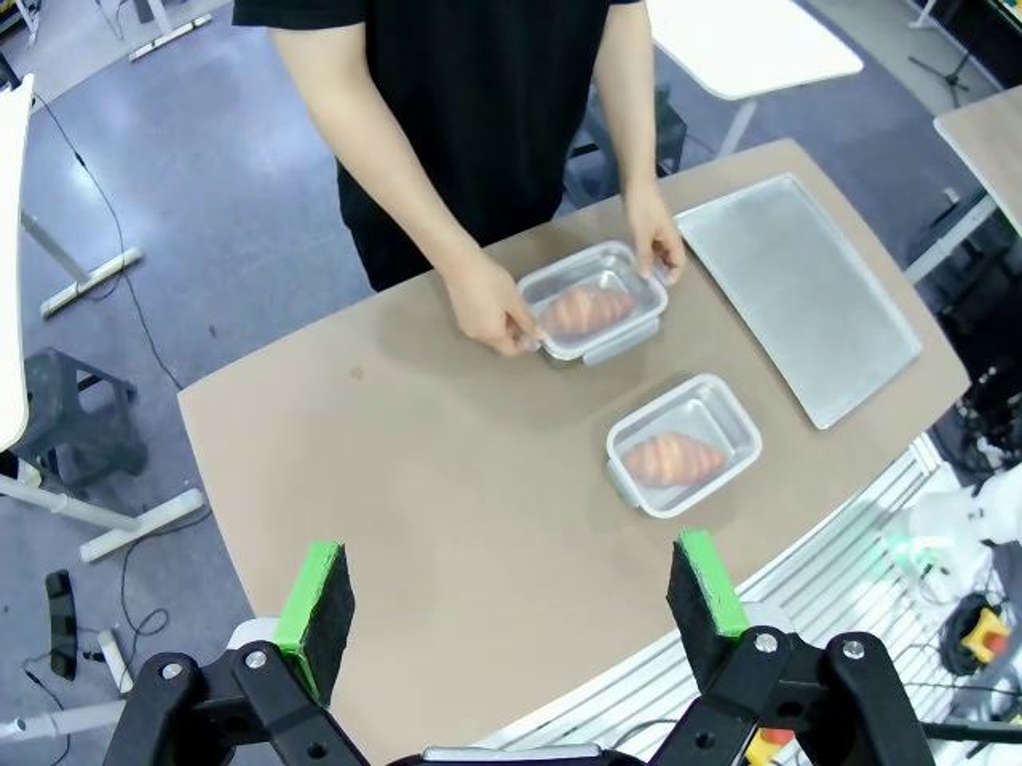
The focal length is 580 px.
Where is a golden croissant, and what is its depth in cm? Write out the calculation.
Pixel: (673, 458)
Edges: (673, 434), (673, 484)
Size in pixels = 484 - 434 = 50 px
Actual size ≈ 6.4 cm
Distance from the camera = focal length × actual size / size in pixels = 580 × 6.4 / 50 = 74.2 cm
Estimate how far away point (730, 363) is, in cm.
80.8
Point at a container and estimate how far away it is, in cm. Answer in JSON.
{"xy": [700, 410], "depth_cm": 77.3}
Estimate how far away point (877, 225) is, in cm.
207.8
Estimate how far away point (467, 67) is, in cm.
59.0
